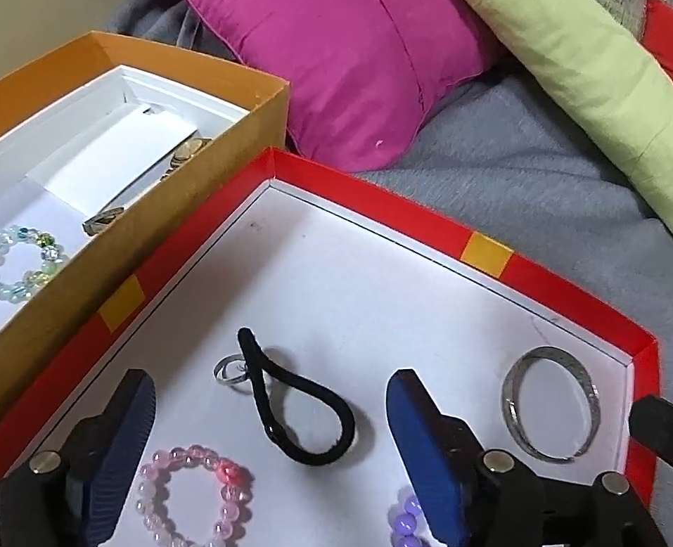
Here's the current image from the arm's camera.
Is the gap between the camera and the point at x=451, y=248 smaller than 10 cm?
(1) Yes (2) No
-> (2)
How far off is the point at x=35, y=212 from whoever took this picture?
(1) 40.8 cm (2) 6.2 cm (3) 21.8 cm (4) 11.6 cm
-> (3)
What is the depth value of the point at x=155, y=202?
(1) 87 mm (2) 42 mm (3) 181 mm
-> (3)
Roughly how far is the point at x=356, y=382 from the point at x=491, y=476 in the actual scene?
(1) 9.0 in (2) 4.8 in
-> (2)
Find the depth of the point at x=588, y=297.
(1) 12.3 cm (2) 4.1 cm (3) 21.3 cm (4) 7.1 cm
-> (3)
